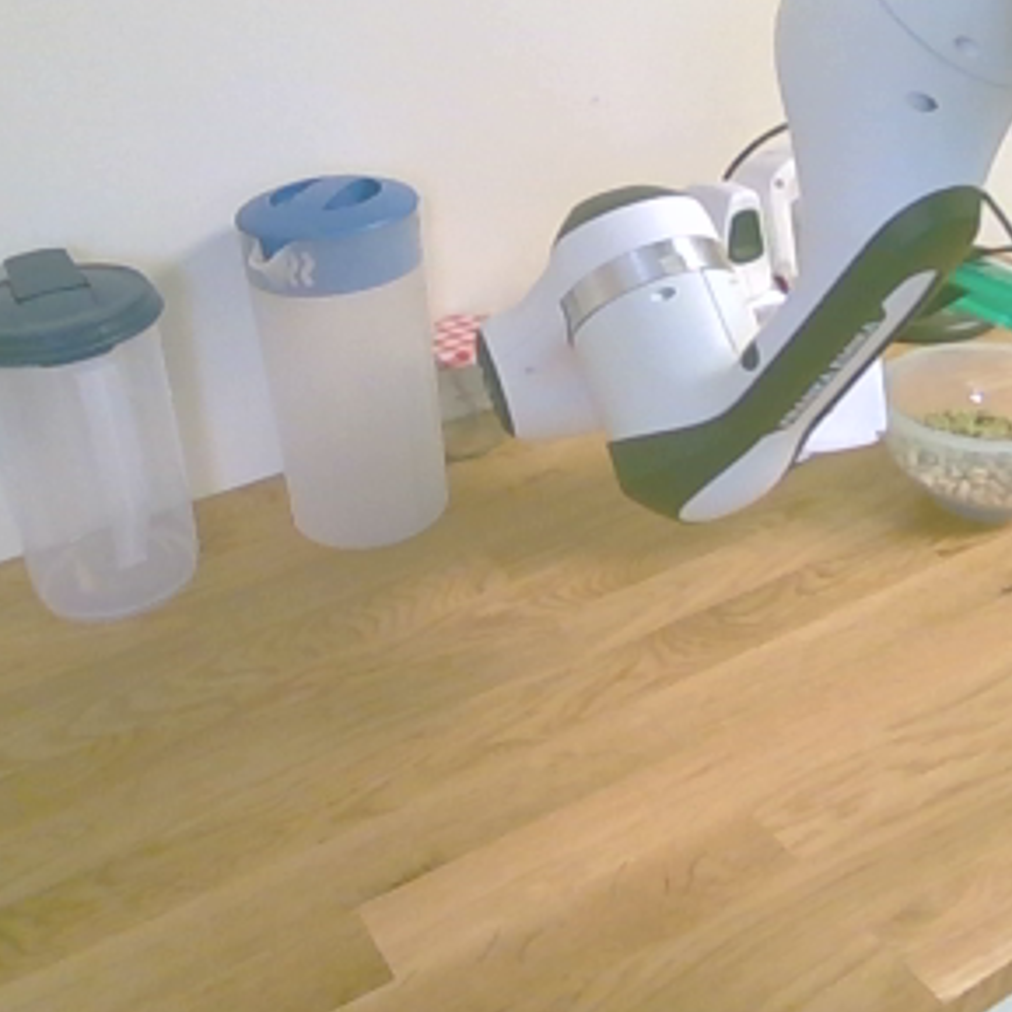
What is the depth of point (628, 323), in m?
0.70
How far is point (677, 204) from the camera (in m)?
0.72
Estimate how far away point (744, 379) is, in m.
0.65
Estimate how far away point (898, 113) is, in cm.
53.4
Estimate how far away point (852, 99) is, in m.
0.54
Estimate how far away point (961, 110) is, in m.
0.53
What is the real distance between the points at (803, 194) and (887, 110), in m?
0.06
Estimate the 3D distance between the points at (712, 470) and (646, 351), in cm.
6.9
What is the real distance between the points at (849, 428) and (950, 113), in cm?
38.5
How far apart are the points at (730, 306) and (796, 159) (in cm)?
14.4
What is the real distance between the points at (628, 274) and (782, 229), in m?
0.16
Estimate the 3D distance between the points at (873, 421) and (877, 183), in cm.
36.8
